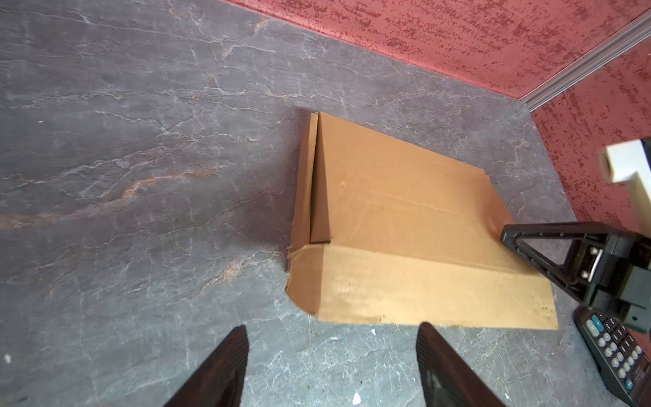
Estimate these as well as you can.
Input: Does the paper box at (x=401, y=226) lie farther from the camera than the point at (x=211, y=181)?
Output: No.
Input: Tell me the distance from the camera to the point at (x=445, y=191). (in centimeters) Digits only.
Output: 28.6
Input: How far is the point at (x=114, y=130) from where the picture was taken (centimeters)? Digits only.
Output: 24.0
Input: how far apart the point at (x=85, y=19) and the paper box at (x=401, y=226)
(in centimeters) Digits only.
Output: 38.4
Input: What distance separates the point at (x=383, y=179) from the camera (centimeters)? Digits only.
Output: 24.7
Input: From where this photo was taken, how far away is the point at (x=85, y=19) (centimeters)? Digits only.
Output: 26.4
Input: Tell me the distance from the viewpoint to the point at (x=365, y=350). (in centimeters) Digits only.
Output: 26.3
